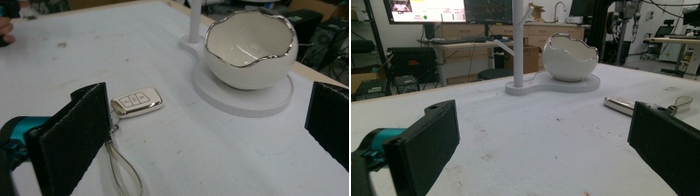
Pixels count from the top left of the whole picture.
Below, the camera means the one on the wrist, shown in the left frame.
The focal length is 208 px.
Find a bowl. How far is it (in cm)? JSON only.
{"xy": [250, 48], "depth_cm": 35.6}
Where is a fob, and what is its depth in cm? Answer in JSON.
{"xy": [137, 101], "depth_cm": 28.8}
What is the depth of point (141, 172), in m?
0.221
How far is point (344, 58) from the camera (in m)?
1.721
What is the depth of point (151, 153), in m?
0.241
